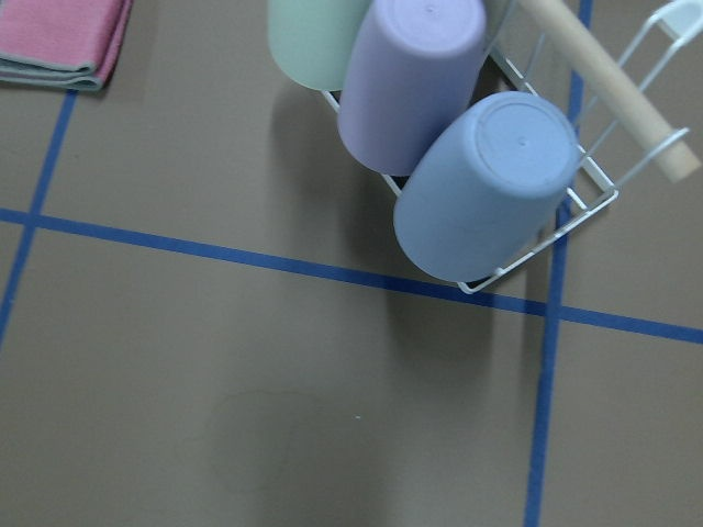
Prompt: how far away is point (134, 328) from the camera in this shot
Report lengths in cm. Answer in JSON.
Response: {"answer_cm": 37.6}

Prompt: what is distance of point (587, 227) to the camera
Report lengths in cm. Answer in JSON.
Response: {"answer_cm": 37.5}

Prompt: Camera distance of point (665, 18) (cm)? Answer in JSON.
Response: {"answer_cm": 23.7}

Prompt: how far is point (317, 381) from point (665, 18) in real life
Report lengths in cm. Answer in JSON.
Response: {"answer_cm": 29.3}

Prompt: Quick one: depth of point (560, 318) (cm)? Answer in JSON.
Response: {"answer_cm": 36.3}

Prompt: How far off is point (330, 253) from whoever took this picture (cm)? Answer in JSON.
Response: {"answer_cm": 38.1}

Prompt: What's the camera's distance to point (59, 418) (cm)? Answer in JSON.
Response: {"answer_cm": 36.6}

